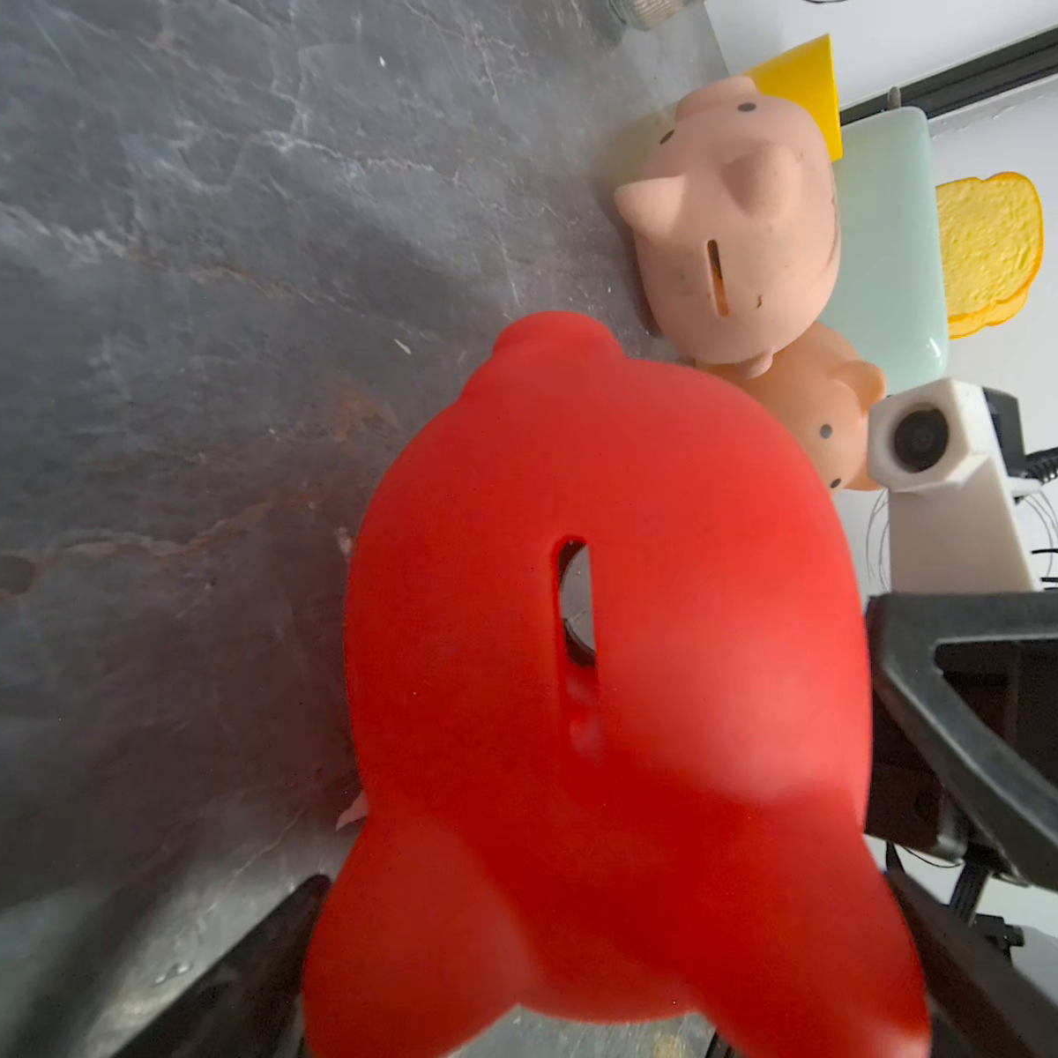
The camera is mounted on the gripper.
Confirm or deny: the peach-tan piggy bank seen at 728,211 is wider than 6 centimetres. -> yes
the depth at the peach-tan piggy bank seen at 728,211? -> About 25.7 centimetres from the camera.
